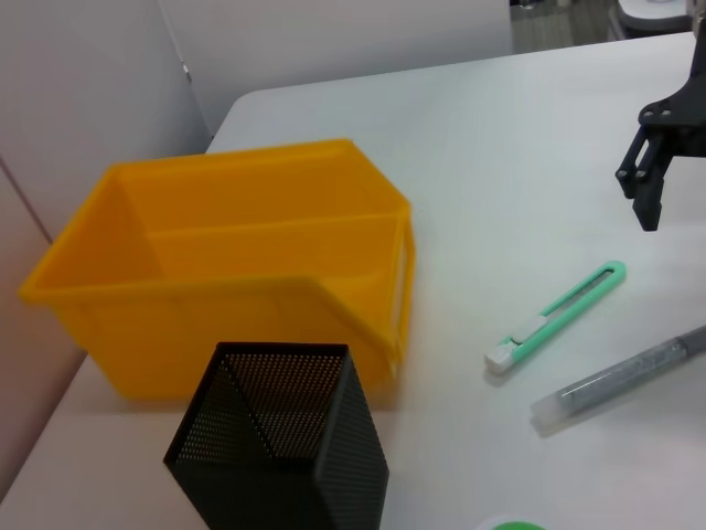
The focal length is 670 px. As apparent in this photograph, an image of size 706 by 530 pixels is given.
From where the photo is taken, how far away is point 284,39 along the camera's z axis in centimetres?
80.6

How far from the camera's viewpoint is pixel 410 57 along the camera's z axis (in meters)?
0.809

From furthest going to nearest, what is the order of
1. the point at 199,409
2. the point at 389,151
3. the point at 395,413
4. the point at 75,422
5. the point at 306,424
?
the point at 389,151, the point at 75,422, the point at 395,413, the point at 306,424, the point at 199,409

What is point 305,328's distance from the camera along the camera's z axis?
15.18 inches

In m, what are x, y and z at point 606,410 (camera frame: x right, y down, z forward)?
(0.150, 0.082, 0.391)

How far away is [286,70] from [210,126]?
5.24 inches

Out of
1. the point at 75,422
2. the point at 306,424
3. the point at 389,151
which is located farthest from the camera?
the point at 389,151

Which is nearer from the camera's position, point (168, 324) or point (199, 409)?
point (199, 409)

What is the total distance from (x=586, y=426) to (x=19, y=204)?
0.407 meters

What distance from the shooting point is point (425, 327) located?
471mm

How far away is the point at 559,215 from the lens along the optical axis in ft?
1.738

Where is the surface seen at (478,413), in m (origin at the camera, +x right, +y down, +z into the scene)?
(0.080, 0.088, 0.409)

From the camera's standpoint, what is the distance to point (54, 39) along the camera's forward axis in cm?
55.8

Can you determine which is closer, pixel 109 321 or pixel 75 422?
pixel 109 321

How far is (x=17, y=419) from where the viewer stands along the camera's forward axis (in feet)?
1.538

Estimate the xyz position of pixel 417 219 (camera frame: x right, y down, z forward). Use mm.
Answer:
(61, -41, 567)

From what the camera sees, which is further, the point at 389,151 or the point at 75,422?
the point at 389,151

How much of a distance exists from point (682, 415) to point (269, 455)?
0.235 m

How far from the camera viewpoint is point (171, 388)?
1.505 feet

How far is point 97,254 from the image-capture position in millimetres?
462

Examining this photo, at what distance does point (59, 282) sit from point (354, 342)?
0.622 feet

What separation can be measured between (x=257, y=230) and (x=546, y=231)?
22.1cm

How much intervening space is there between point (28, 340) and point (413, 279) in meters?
0.282
